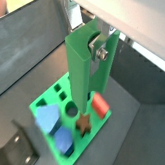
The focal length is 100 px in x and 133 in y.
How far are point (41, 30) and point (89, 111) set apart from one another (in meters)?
0.417

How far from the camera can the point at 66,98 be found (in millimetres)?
411

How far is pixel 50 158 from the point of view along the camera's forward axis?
0.366 metres

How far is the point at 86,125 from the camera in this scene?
320 millimetres

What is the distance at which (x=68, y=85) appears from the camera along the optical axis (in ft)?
1.431

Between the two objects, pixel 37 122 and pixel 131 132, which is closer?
pixel 37 122

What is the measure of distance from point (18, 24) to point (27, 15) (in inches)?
2.45

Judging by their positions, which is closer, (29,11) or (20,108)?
(20,108)

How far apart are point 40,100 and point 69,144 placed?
217mm

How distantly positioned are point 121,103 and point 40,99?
35.4 cm

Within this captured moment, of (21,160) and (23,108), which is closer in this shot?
(21,160)

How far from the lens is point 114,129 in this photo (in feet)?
1.354

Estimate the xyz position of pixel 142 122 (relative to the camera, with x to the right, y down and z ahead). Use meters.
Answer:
(0.246, 0.120, 0.395)

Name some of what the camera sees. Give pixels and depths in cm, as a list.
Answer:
- board (42,102): 42.3 cm

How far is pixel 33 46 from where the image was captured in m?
0.524

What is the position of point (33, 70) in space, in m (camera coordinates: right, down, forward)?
(-0.246, -0.050, 0.526)

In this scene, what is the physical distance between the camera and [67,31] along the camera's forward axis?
609mm

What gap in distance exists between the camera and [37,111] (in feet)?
0.922
